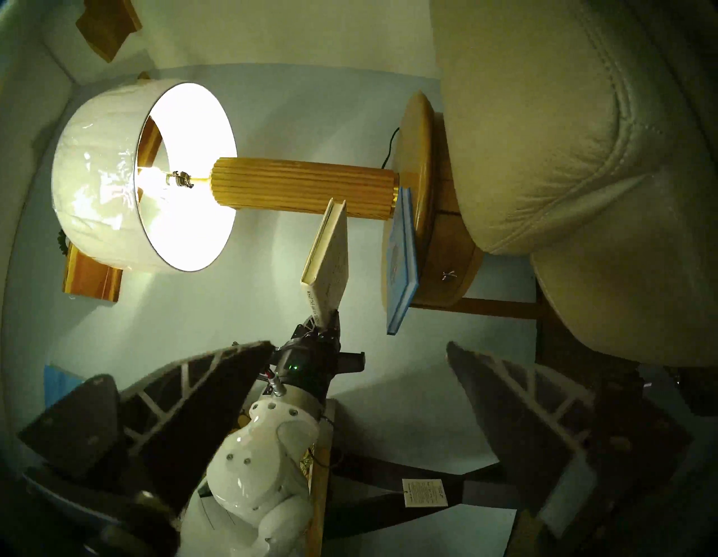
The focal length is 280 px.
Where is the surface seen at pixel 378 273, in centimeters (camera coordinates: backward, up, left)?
(-97.3, 0.0, -8.5)

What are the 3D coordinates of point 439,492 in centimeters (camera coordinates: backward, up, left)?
(-58.1, -52.7, -20.4)

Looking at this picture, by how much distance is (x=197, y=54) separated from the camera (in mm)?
1066

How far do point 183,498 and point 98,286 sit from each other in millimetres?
1214

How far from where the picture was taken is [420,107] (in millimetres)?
436

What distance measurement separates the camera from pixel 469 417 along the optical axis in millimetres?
892

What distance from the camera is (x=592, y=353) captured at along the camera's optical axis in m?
0.69

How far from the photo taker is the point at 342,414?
2.879 ft

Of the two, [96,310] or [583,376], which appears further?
[96,310]

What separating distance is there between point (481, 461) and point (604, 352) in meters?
0.93

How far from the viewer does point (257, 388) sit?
86.2 cm

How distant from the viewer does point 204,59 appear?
1.10 m

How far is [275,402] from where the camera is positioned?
0.27m

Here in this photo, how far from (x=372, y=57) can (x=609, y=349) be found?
1.36 meters

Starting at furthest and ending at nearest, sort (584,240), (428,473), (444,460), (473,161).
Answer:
(444,460), (428,473), (473,161), (584,240)

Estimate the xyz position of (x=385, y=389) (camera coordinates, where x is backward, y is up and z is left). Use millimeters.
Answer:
(-901, -392, -103)

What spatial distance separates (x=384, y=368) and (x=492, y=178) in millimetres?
829

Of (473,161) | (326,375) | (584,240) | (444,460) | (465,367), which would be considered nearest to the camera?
(465,367)

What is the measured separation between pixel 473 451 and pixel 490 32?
1.11 m

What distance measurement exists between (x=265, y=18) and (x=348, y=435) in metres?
1.58

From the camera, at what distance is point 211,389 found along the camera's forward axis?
7.8 cm

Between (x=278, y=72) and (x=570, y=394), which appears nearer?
(x=570, y=394)

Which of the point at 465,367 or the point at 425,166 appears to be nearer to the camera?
the point at 465,367
